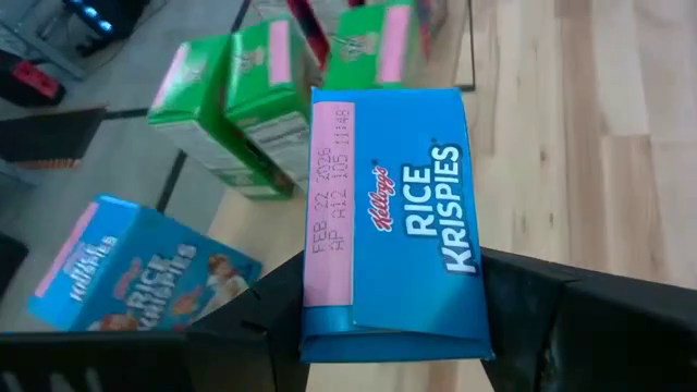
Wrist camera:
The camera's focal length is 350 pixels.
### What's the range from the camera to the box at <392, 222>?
8.2 cm

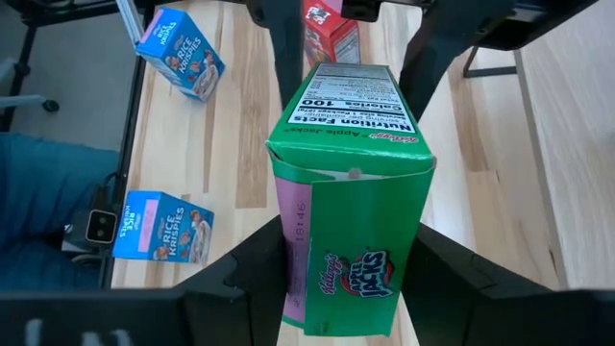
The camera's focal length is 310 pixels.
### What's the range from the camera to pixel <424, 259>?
7.9 cm

